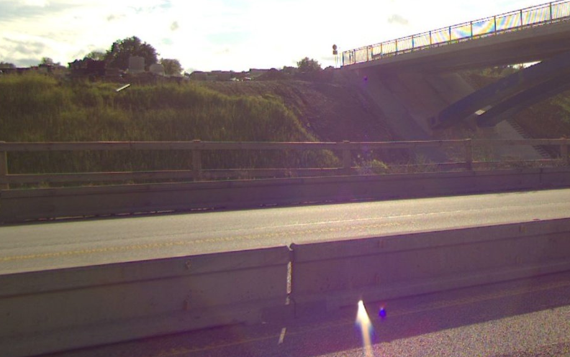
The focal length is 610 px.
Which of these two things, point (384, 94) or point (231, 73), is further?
point (231, 73)

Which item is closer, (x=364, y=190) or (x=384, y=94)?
(x=364, y=190)

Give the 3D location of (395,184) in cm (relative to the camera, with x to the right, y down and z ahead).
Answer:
(247, 13, 1345)

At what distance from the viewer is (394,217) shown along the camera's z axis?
874 cm

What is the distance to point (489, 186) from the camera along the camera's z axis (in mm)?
14313

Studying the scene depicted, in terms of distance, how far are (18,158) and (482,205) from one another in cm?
3408

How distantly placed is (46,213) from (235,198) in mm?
3193

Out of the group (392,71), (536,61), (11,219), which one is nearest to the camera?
(11,219)

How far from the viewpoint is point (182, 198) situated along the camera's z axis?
11.6m

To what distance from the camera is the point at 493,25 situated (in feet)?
126

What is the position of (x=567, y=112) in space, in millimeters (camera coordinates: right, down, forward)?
(28852, -6331, 59210)

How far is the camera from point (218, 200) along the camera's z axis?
11791 millimetres

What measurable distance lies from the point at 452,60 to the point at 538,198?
4101cm

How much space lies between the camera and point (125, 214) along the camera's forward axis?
10.6m

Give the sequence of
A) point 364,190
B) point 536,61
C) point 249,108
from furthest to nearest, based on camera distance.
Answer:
point 249,108
point 536,61
point 364,190

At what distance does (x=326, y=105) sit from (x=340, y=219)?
42853 mm

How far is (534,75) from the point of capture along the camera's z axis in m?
40.7

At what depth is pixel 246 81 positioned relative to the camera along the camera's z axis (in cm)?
5289

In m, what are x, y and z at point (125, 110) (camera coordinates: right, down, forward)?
(-10.98, -4.64, 44.38)

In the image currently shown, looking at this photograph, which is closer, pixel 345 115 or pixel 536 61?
pixel 536 61

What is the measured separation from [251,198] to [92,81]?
38.2 metres

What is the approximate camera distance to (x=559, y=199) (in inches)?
415

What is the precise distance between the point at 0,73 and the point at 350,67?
28.9 m
